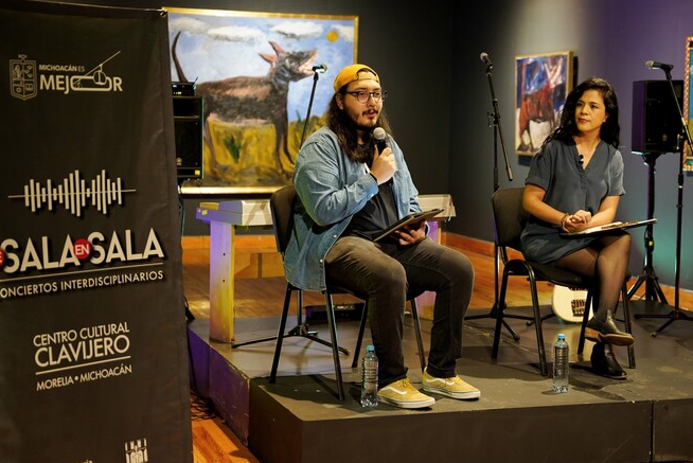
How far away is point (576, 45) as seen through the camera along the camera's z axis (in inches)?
296

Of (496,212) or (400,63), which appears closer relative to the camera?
(496,212)

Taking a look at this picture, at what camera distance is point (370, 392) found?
11.2 ft

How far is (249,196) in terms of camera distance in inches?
348

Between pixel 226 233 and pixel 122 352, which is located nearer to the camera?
pixel 122 352

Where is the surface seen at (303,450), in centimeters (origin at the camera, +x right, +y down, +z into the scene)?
(-14, 74, 321)

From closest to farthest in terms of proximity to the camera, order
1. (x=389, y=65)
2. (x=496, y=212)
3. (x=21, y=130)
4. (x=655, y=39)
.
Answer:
1. (x=21, y=130)
2. (x=496, y=212)
3. (x=655, y=39)
4. (x=389, y=65)

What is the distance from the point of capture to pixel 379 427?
3.30m

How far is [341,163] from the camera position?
145 inches

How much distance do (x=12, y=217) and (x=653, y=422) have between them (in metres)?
2.47

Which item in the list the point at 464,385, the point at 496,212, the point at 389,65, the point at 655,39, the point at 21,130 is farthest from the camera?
the point at 389,65

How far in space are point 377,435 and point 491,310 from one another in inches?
86.1

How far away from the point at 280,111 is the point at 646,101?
13.1 feet

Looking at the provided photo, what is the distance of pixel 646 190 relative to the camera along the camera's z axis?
22.0 feet

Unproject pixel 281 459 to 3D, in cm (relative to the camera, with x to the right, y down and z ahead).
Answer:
(-23, 81, 340)

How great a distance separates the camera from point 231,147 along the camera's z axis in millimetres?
8751

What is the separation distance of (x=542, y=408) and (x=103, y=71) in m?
2.00

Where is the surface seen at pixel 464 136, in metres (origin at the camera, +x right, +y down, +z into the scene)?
(1.16, -0.93, 9.32)

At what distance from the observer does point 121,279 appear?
7.95 feet

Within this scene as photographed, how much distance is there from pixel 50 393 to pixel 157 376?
0.92 ft

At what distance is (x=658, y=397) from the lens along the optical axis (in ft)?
11.8

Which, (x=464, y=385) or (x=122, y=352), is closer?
(x=122, y=352)

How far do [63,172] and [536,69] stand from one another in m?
6.27
